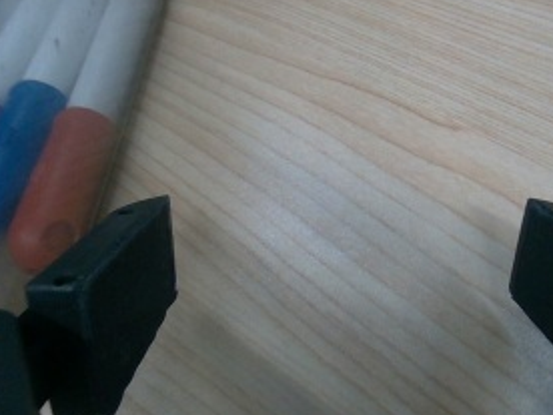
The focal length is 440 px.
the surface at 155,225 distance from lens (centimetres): 8.6
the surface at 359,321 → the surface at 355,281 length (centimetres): 1.1
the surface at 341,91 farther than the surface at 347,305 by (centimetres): 3.9
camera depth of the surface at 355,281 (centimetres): 11.3
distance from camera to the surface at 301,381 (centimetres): 10.2
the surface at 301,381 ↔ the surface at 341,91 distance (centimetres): 9.5
